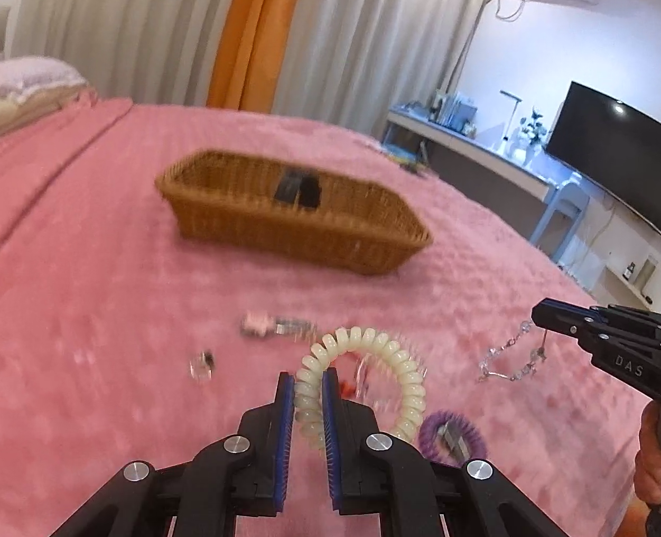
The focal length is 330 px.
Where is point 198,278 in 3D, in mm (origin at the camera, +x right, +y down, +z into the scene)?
(-114, 7, 266)

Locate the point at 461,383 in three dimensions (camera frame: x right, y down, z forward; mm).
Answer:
(112, 94, 248)

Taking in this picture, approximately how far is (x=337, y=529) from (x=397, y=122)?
7.844 feet

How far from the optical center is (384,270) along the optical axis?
13.84 inches

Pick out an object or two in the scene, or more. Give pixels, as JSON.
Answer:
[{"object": "cream spiral coil band", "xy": [378, 352]}, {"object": "screen", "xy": [626, 162]}]

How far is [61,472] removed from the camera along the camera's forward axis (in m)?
0.097

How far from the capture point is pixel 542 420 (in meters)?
0.231

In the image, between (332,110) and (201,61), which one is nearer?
(201,61)

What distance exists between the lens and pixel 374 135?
2.302m

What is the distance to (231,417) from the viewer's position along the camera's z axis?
0.168 m

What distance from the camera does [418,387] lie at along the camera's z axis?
0.389ft

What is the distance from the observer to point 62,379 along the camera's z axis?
14.1 centimetres

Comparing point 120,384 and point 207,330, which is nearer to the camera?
point 120,384

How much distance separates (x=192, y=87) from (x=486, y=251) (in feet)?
6.122

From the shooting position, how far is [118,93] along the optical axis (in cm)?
142.5

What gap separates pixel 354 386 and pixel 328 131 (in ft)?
4.106

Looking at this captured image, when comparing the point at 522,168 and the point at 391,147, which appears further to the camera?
the point at 391,147

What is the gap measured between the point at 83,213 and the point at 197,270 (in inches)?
7.29
